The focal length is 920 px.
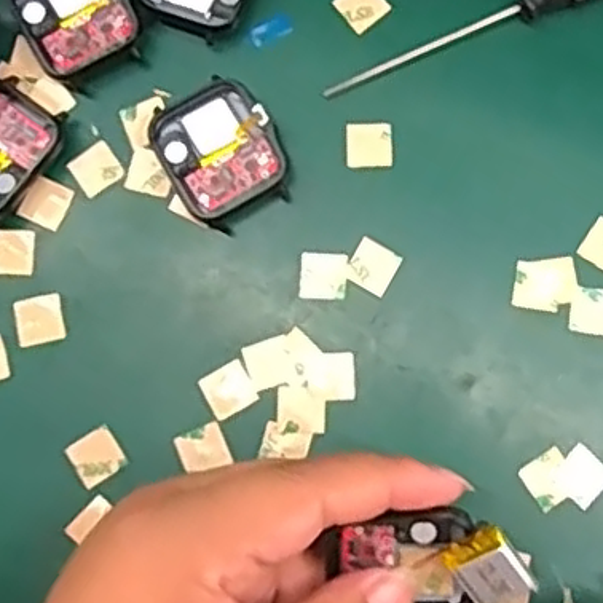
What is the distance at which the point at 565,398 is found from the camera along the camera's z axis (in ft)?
0.98

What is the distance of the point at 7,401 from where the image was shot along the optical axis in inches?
12.63

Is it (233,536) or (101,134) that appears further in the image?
(101,134)

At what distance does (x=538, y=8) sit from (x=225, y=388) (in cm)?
16.7

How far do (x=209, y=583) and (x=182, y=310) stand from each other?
0.11 metres

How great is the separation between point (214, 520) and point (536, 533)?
0.11 meters

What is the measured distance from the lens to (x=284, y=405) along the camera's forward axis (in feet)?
1.01

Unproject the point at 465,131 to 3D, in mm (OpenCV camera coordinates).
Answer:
(57, -59, 313)

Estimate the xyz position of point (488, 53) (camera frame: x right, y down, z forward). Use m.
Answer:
(0.066, -0.087, 0.314)

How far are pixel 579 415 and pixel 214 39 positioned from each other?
179 millimetres

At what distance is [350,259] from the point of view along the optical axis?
31.2cm

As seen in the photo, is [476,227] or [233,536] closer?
[233,536]

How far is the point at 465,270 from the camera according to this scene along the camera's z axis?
1.009 feet

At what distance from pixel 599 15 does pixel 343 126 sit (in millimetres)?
98

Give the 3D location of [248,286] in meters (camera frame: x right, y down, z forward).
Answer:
(-0.017, -0.006, 0.316)

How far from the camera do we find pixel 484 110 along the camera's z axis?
0.31 metres

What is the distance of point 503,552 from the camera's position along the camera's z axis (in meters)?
0.25

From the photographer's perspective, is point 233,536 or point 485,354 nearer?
point 233,536

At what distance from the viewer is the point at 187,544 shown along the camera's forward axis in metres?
0.23

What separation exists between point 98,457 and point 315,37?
16.0cm

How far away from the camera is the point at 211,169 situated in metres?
0.31
